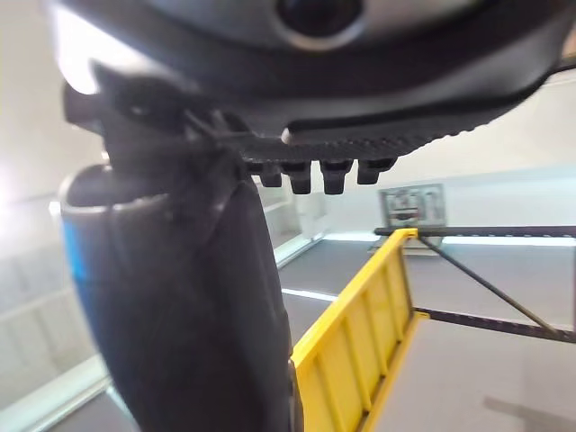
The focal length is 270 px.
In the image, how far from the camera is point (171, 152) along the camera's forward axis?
61 mm

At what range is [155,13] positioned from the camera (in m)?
0.05

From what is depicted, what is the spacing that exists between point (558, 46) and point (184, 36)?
75 mm

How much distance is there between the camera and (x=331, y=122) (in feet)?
0.21

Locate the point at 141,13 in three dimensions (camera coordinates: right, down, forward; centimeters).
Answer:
(-2.7, -3.7, 4.8)

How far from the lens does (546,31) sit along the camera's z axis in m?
0.05

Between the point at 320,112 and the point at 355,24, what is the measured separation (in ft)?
0.06

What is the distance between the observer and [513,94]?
0.201ft

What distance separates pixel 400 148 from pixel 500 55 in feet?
0.11

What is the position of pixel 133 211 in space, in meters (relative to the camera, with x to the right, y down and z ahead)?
(-0.033, -0.002, 0.055)

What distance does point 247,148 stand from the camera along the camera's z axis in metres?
0.08

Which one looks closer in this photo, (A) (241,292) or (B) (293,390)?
(A) (241,292)

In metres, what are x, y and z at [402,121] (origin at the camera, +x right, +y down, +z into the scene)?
(0.026, -0.024, 0.065)

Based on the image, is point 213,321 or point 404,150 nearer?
point 213,321

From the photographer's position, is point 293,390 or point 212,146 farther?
point 293,390

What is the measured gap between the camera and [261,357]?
68mm

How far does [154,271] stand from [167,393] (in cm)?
2.9

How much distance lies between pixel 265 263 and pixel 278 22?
0.173ft

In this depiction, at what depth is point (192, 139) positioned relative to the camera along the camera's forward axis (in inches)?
2.47

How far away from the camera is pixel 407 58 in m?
0.05
